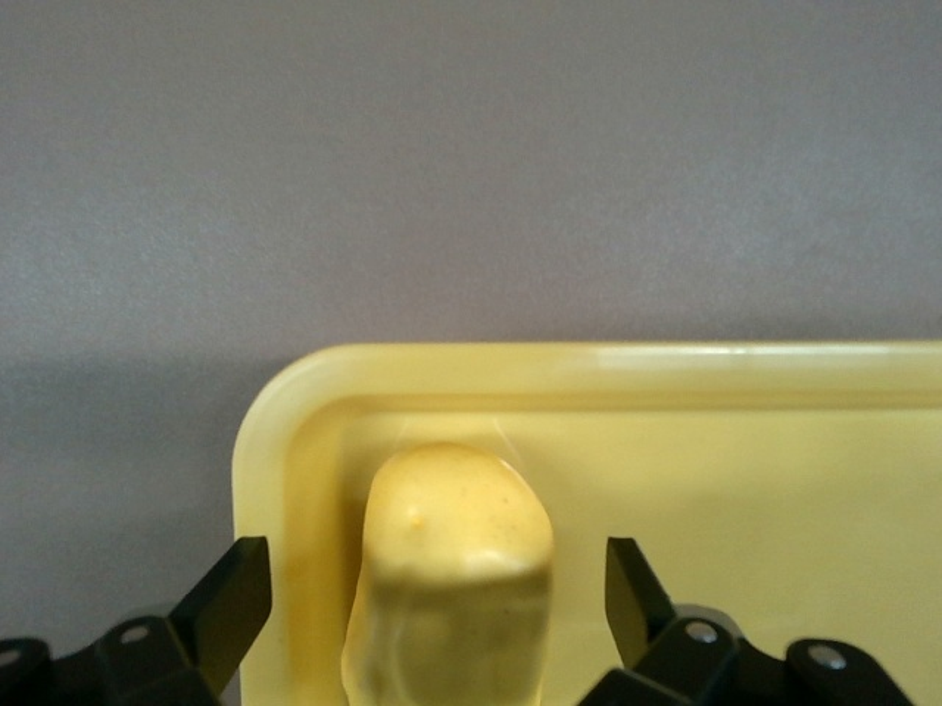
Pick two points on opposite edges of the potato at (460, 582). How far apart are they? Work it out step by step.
Physical size ≈ 5.5 cm
Edge pixels: (361, 570), (551, 593)
Size in the image = √((551 - 361)² + (593 - 570)²) = 191 px
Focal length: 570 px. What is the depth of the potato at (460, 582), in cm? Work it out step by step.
Distance from the camera = focal length × physical size / size in the image = 570 × 5.5 / 191 = 16.4 cm
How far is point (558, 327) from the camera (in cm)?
19.2
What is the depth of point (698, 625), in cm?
10.6
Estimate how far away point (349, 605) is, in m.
0.195
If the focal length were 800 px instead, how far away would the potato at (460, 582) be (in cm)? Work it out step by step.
Distance from the camera = focal length × physical size / size in the image = 800 × 5.5 / 191 = 23.0 cm
